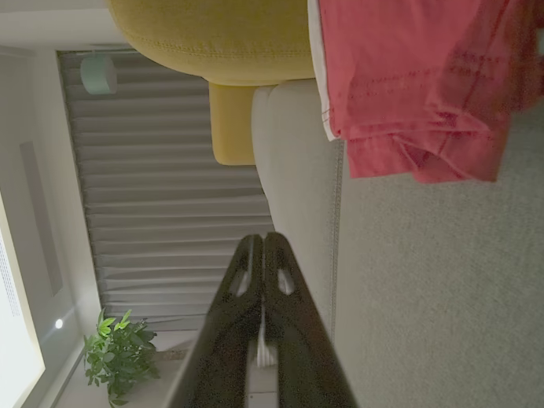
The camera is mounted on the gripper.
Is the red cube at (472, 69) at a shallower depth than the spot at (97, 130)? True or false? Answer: This photo doesn't show any red cube.
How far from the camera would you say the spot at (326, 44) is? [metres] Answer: It's roughly 0.22 metres from the lens.
